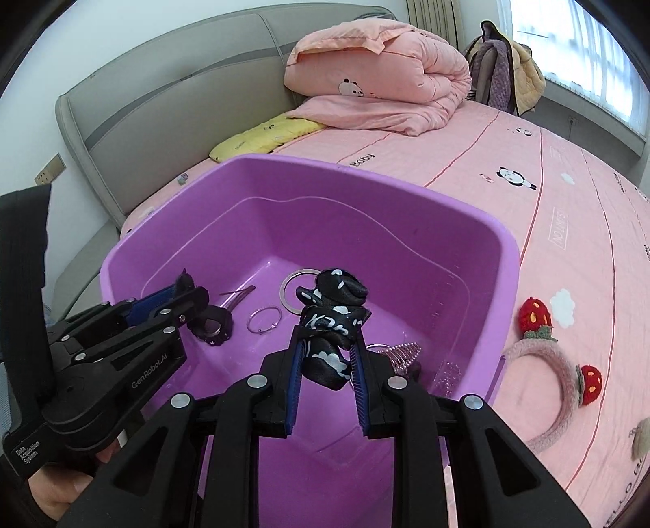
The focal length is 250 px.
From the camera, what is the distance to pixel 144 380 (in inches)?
3.13

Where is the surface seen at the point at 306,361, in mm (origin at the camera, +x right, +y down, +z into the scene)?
(-8, 36, 104)

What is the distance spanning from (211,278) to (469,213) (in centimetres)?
34.4

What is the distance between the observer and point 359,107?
72.9 cm

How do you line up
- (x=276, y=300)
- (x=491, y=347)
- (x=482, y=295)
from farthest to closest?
(x=276, y=300) → (x=482, y=295) → (x=491, y=347)

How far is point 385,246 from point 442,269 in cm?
6.5

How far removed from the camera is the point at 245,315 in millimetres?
363

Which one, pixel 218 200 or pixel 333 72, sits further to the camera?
pixel 333 72

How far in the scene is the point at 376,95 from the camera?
0.683m

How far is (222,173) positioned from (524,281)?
1.603 ft

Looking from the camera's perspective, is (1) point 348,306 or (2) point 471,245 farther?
(2) point 471,245

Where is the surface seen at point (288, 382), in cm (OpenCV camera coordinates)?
(-1.3, 3.6, 7.9)

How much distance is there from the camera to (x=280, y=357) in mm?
93

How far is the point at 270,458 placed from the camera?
0.223 metres

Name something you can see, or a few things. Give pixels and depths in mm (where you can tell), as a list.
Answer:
- pink pearl clip [400,353]: 273 mm
- black watch [211,322]: 332 mm
- silver ring [283,297]
- thin silver hoop [264,319]
- purple plastic tub [466,219]: 168 mm

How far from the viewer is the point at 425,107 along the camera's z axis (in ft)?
2.232

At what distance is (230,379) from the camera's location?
299 millimetres

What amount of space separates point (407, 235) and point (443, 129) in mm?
789
